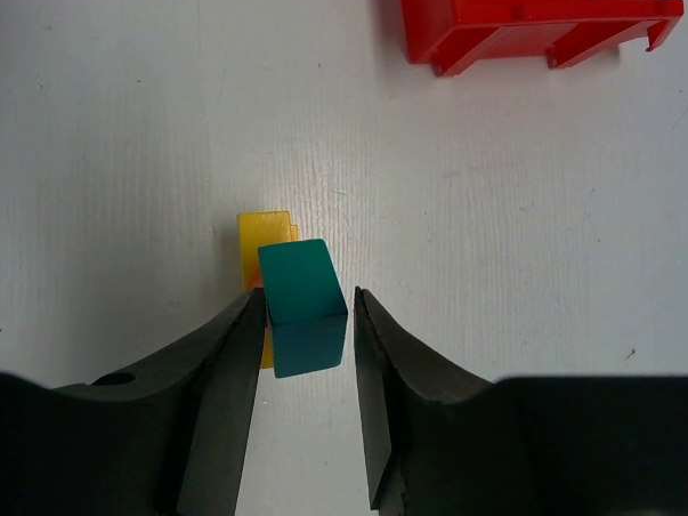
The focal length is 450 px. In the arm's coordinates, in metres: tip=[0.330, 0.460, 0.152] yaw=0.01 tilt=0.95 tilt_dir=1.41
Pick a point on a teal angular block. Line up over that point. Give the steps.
Teal angular block: pixel (306, 301)
Spot straight below the gripper: (308, 298)
Error right in the picture ≈ -0.002 m
Error up in the picture ≈ 0.000 m
Picture right, in the arm's axes = (cos(yaw), sin(yaw)) = (cos(0.01), sin(0.01)) = (1.000, 0.010)
Picture up, in the arm's axes = (-sin(yaw), cos(yaw)) = (-0.010, 1.000)
Move = error right × picture right + error up × picture up = -0.002 × (1.000, 0.010) + 0.000 × (-0.010, 1.000) = (-0.002, 0.000) m
Goal = tip + move = (0.330, 0.460) + (-0.002, 0.000) = (0.328, 0.460) m
Distance to move = √((-0.002)² + 0.000²) = 0.002 m
Lined up before the move (within 0.02 m)? 0.002 < 0.02, so yes
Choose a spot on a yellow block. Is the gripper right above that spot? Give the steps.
Yellow block: pixel (262, 227)
Spot straight below the gripper: (308, 298)
Error right in the picture ≈ -0.009 m
Error up in the picture ≈ 0.029 m
Picture right, in the arm's axes = (cos(yaw), sin(yaw)) = (cos(0.01), sin(0.01)) = (1.000, 0.010)
Picture up, in the arm's axes = (-sin(yaw), cos(yaw)) = (-0.010, 1.000)
Move = error right × picture right + error up × picture up = -0.009 × (1.000, 0.010) + 0.029 × (-0.010, 1.000) = (-0.009, 0.029) m
Goal = tip + move = (0.330, 0.460) + (-0.009, 0.029) = (0.321, 0.489) m
Distance to move = √((-0.009)² + 0.029²) = 0.030 m
Lined up (within 0.02 m)? 0.030 ≥ 0.02, so no
